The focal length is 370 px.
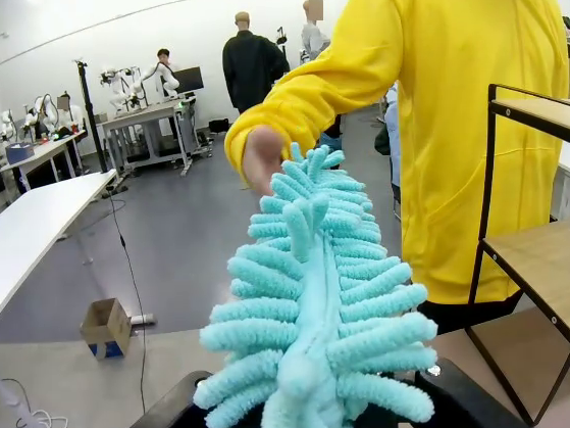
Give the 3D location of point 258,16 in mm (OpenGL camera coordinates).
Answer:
(-482, 3456, -5836)

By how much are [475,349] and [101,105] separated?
6.954 meters

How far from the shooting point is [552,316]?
0.961ft

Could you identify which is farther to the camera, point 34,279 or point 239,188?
point 239,188

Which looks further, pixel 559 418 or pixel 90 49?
pixel 90 49

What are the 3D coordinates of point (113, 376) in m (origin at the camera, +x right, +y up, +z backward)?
(-0.897, -0.827, -1.640)

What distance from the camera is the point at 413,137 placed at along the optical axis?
610 mm

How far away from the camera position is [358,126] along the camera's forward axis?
5407 millimetres

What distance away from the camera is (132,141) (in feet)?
17.781

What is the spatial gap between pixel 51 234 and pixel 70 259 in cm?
217.4

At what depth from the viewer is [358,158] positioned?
4.019m

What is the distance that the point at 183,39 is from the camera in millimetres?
5807

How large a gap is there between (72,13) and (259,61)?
15.558ft

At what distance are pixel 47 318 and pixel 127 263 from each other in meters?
0.791

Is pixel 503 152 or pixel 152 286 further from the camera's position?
pixel 152 286

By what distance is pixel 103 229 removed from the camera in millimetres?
3387

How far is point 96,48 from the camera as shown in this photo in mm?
5589
